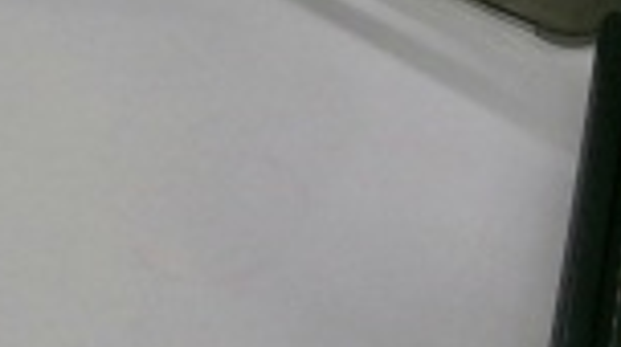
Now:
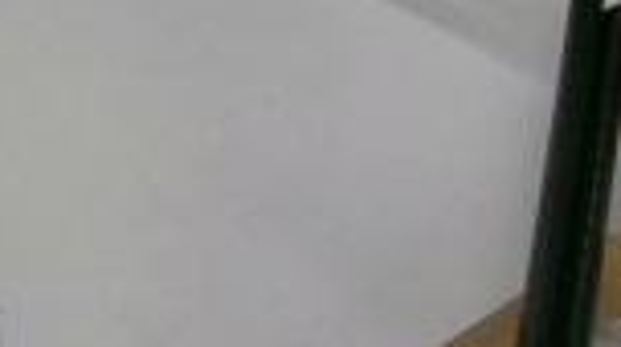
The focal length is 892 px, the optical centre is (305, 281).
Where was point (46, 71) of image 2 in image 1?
[30, 114]
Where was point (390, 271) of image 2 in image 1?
[392, 345]
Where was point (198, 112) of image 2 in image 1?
[189, 164]
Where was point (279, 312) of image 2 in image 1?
out of view
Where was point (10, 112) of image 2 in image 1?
out of view
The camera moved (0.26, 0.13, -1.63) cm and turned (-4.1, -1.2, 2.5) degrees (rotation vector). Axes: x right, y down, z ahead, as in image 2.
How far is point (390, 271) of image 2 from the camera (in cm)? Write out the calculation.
In image 1: (392, 345)
Lens distortion: small
Corrected for the turn = (392, 345) rotated by (4.1, 1.2, -2.5) degrees = (412, 277)
Disparity in x = 412 - 390 = 22 px
Pixels from centre = 412 - 305 = 107 px
Depth = (focal length × move right - pixels from centre × move ahead) / disparity = (892 × 0.26 - 107 × (-1.63)) / 22 = (231.92 - (-174.41)) / 22 = 406.33 / 22 = 18.5 cm
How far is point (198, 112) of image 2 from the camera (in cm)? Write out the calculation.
In image 1: (189, 164)
Lens distortion: small
Corrected for the turn = (189, 164) rotated by (4.1, 1.2, -2.5) degrees = (200, 104)
Disparity in y = 104 - 112 = -8 px, too small to triangulate
Depth ≈ 21.8 cm
